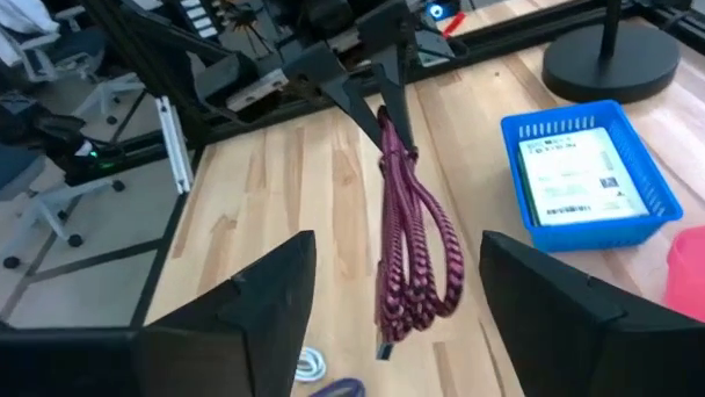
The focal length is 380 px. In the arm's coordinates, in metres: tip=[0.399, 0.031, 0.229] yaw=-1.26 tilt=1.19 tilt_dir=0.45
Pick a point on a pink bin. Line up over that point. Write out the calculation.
Pink bin: pixel (704, 258)
Where the gripper would land: below the image
Error right in the image ≈ 0.179 m
Error up in the image ≈ 0.098 m
Image right, in the arm's axes = (cos(yaw), sin(yaw)) = (cos(-1.26), sin(-1.26)) = (0.306, -0.952)
Image up, in the arm's axes = (-sin(yaw), cos(yaw)) = (0.952, 0.306)
Move = error right * image right + error up * image up = 0.179 * (0.306, -0.952) + 0.098 * (0.952, 0.306) = (0.148, -0.140) m
Goal = tip + move = (0.399, 0.031) + (0.148, -0.140) = (0.547, -0.109) m
Length of the move = sqrt(0.148^2 + (-0.140)^2) = 0.204 m
Lined up before moving (within 0.02 m)? 0.204 >= 0.02, so no
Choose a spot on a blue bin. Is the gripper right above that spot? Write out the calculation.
Blue bin: pixel (622, 232)
Where the gripper would land: below the image
Error right in the image ≈ 0.138 m
Error up in the image ≈ 0.131 m
Image right, in the arm's axes = (cos(yaw), sin(yaw)) = (cos(-1.26), sin(-1.26)) = (0.306, -0.952)
Image up, in the arm's axes = (-sin(yaw), cos(yaw)) = (0.952, 0.306)
Move = error right * image right + error up * image up = 0.138 * (0.306, -0.952) + 0.131 * (0.952, 0.306) = (0.167, -0.091) m
Goal = tip + move = (0.399, 0.031) + (0.167, -0.091) = (0.566, -0.060) m
Length of the move = sqrt(0.167^2 + (-0.091)^2) = 0.190 m
Lined up (within 0.02 m)? 0.190 >= 0.02, so no
